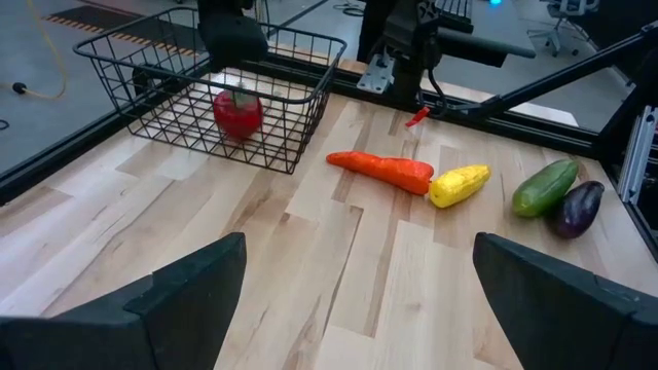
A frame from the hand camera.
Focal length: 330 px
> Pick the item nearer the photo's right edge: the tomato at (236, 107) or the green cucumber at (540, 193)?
the green cucumber
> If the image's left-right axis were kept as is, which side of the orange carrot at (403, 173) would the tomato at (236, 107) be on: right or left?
left
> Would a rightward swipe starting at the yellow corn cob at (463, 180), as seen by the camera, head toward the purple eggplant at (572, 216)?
yes
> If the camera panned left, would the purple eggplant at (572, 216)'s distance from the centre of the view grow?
yes
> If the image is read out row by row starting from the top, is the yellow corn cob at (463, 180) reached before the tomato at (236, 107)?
no
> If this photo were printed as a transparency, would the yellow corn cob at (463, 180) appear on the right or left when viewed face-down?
left
